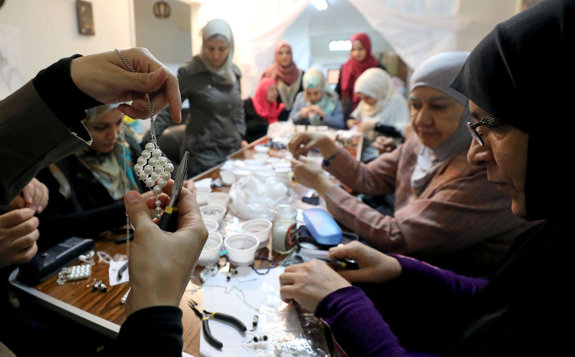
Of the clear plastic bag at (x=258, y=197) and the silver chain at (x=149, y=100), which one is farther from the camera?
the clear plastic bag
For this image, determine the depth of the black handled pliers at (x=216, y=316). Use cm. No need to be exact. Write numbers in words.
fifty-eight centimetres
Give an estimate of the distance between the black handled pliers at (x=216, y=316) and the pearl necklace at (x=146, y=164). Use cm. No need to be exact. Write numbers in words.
twenty-five centimetres
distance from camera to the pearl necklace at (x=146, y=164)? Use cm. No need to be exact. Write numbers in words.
fifty-five centimetres
